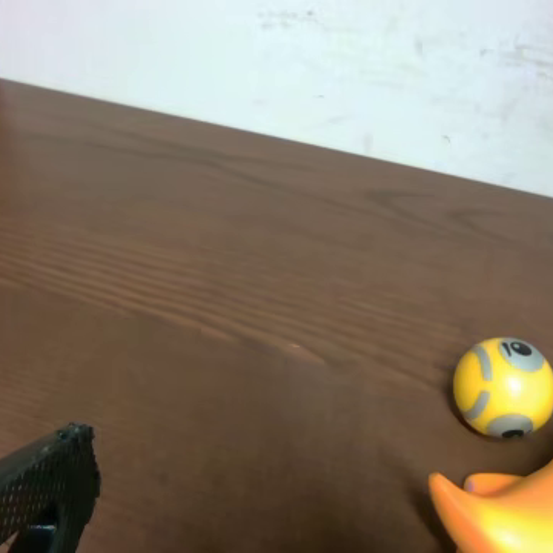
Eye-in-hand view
### Which way should the wrist camera pan, left or right, to push the toy out of the image soonest?
a) left b) right
a)

### To get the toy more centred, should the arm rotate the camera a bit right?
a) no b) yes
b)

